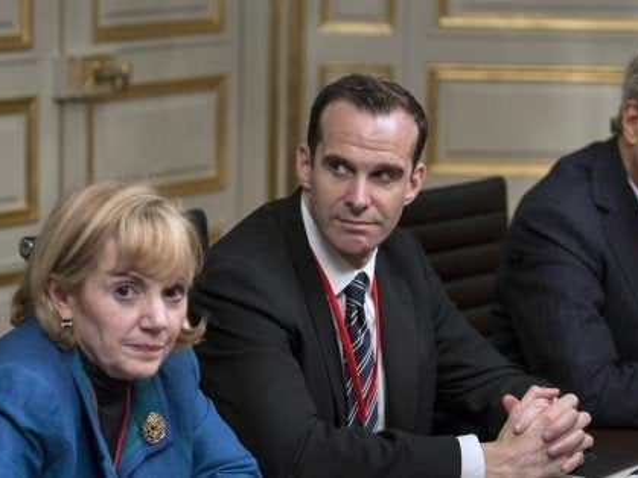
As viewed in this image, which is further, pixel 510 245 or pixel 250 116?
pixel 250 116

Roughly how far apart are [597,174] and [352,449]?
174cm

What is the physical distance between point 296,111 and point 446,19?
58cm

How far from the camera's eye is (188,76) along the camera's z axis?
9846 mm

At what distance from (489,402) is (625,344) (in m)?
0.75

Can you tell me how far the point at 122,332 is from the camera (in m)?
4.22

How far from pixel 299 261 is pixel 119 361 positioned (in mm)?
1036

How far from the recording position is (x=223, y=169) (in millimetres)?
10226

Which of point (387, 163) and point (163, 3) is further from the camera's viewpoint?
point (163, 3)

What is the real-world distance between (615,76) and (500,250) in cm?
315

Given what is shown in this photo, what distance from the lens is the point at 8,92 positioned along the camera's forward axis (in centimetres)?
864

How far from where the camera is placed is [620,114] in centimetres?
653

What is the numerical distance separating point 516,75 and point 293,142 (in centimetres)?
77

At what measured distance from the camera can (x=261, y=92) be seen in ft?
34.0

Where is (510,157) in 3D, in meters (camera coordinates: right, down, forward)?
(0.64, -0.27, 10.55)

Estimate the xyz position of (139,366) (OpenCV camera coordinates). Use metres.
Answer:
(-0.24, 0.17, 4.26)

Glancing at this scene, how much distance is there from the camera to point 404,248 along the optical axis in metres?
5.77

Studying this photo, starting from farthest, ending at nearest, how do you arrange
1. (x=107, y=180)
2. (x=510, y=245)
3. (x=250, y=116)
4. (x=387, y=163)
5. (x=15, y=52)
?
(x=250, y=116)
(x=15, y=52)
(x=510, y=245)
(x=387, y=163)
(x=107, y=180)

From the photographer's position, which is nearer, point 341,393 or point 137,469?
point 137,469

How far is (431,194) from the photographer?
6.97 meters

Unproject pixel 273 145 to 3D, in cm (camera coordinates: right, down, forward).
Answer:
(-15, -31, 1047)

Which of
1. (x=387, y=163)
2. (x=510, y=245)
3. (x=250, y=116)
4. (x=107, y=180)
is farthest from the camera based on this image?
(x=250, y=116)

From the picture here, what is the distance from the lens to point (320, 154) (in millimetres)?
5244
